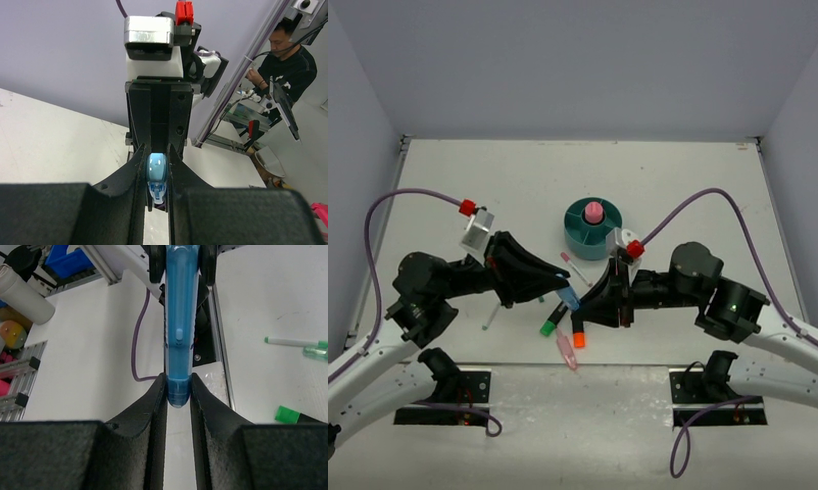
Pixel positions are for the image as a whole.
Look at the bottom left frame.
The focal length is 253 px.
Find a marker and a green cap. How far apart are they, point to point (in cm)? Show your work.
Marker: pixel (181, 312), depth: about 10.3 cm
Green cap: pixel (286, 413), depth: about 39.0 cm
Offset across the image: about 20.6 cm
Depth offset = 39.0 - 10.3 = 28.7 cm
Total distance = sqrt(offset across the image^2 + depth offset^2) = sqrt(20.6^2 + 28.7^2) = 35.3 cm
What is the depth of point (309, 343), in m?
0.448
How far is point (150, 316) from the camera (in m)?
0.639
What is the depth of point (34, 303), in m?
0.751
